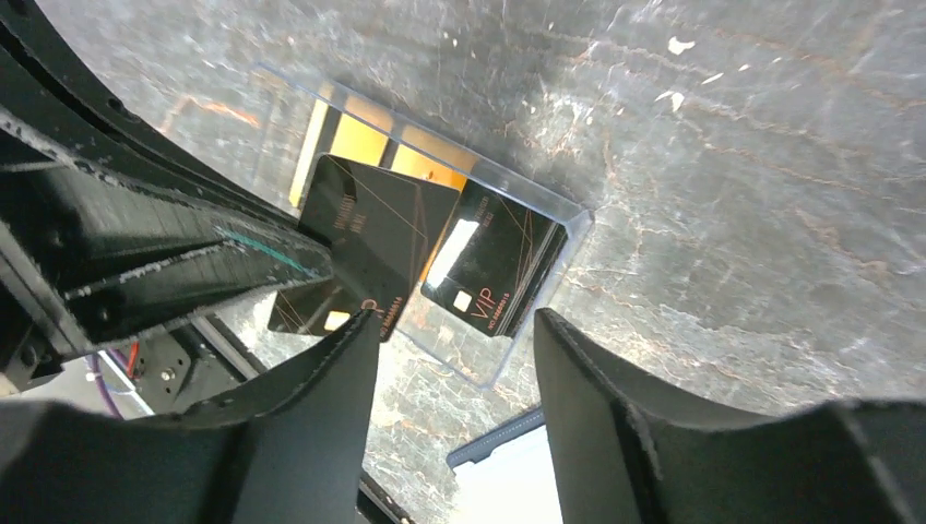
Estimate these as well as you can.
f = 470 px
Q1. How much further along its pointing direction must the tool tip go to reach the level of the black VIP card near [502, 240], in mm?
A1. 95

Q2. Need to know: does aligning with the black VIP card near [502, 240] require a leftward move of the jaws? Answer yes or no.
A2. no

